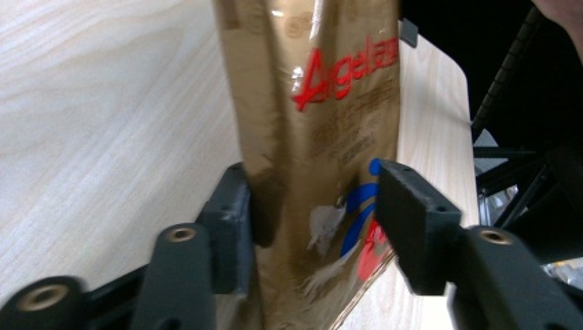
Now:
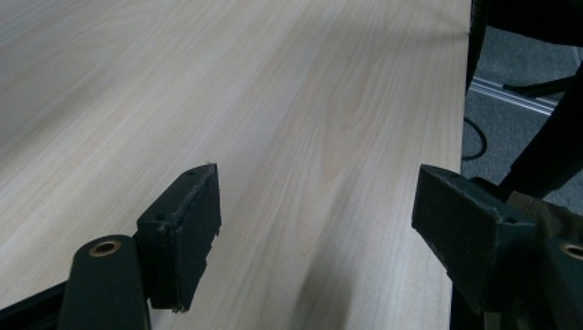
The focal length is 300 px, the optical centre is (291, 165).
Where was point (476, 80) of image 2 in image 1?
hidden
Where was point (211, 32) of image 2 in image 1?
[206, 147]
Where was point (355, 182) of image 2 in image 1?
out of view
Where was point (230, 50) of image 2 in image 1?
hidden
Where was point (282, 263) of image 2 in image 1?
out of view
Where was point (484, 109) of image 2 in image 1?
hidden
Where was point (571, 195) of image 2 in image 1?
hidden
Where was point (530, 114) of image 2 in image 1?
hidden
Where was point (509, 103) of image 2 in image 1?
hidden
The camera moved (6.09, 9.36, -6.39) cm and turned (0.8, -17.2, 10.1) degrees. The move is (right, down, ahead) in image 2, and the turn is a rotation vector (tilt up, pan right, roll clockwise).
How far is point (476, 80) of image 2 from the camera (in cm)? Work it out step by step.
In image 1: hidden, so can't triangulate
Depth: about 115.8 cm
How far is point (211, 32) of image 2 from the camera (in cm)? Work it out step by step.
In image 1: (206, 147)
Lens distortion: small
Without the rotation = (206, 147) rotated by (-0.8, 17.2, -10.1) degrees = (296, 159)
Disparity in y = 159 - 32 = 127 px
Pixels from centre = 159 - 165 = -6 px
Depth = (focal length * move down - pixels from centre * move ahead) / disparity = (300 * 9.36 - (-6) * (-6.39)) / 127 = (2808 - 38.34) / 127 = 2769.66 / 127 = 21.8 cm
